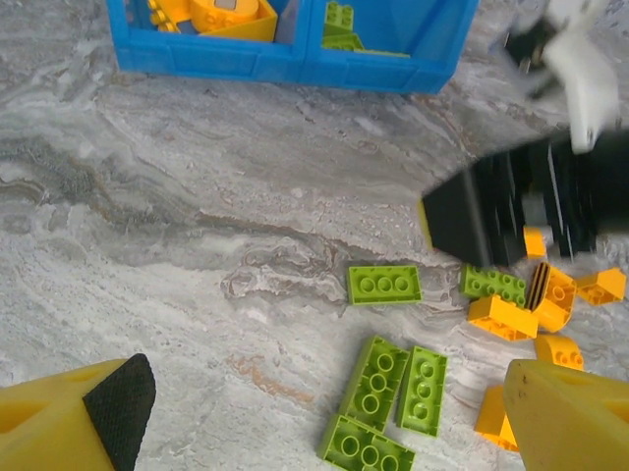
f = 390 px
The orange bricks located at (516, 316) — how far ahead of the fingertips along the approach axis? (in metres) No need to be exact.
0.20 m
In the wrist view, how should the gripper be shifted to sit in line with the bin located at (296, 44)? (in metres) No need to be exact.
0.02 m left, then 0.08 m up
Is the orange bricks located at (516, 316) right of the gripper or left of it?
right
how far ahead of the gripper tips is the bin located at (296, 44) along its axis
(in metres) No need to be exact.
0.29 m
